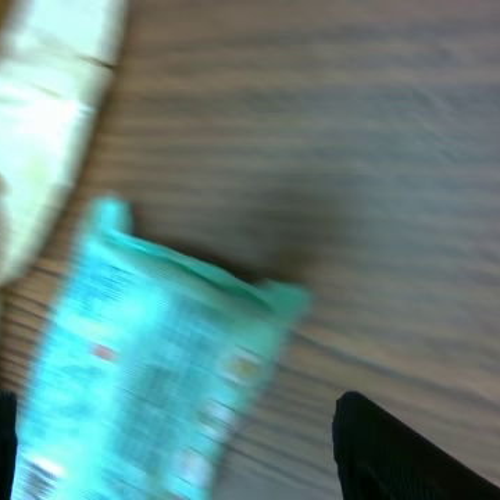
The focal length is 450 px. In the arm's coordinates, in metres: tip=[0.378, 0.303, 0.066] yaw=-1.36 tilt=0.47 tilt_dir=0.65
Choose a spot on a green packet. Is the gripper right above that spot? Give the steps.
Green packet: at (167, 334)
Spot straight below the gripper: (218, 360)
Error right in the picture ~ -0.016 m
Error up in the picture ~ 0.007 m
Picture right, in the arm's axes = (cos(yaw), sin(yaw)) = (cos(-1.36), sin(-1.36)) = (0.209, -0.978)
Picture up, in the arm's axes = (-sin(yaw), cos(yaw)) = (0.978, 0.209)
Move = error right * picture right + error up * picture up = -0.016 * (0.209, -0.978) + 0.007 * (0.978, 0.209) = (0.004, 0.017) m
Goal = tip + move = (0.378, 0.303) + (0.004, 0.017) = (0.382, 0.320) m
Length of the move = sqrt(0.004**2 + 0.017**2) = 0.017 m
Lined up (within 0.02 m)? 0.017 < 0.02, so yes
